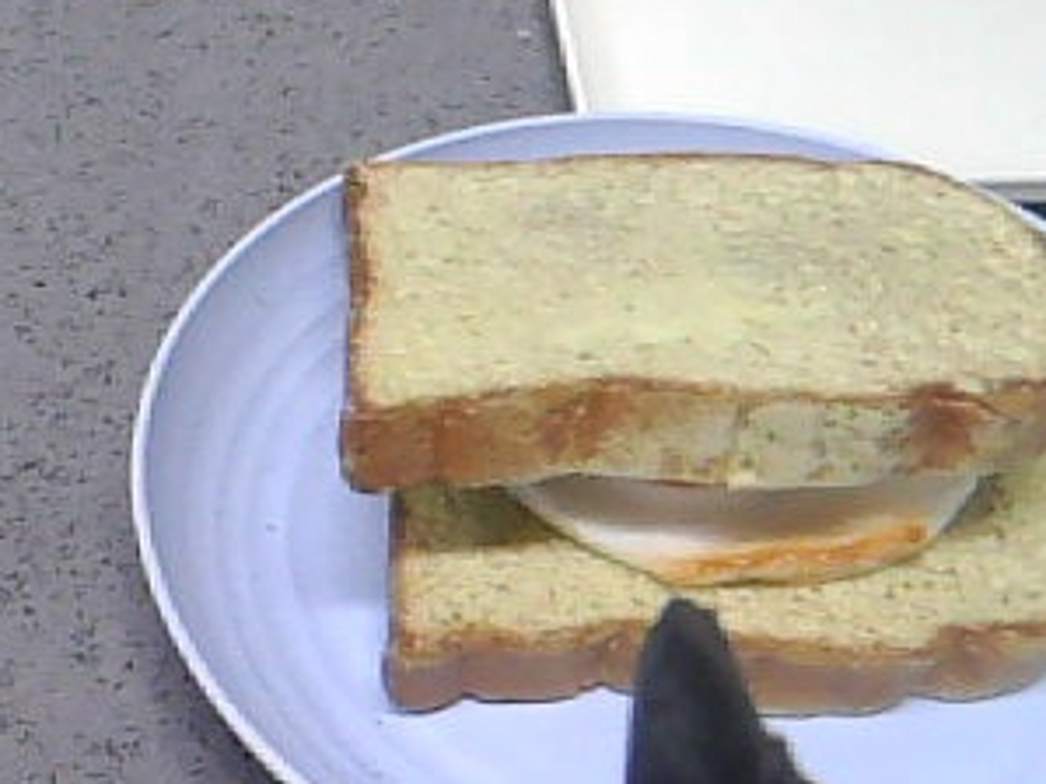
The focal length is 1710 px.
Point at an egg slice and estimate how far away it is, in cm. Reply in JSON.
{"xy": [694, 537], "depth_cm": 32.8}
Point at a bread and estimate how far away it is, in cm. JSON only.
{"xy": [739, 320], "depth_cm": 32.5}
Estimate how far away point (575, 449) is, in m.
0.311
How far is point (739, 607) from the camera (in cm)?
32.5
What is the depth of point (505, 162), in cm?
39.4
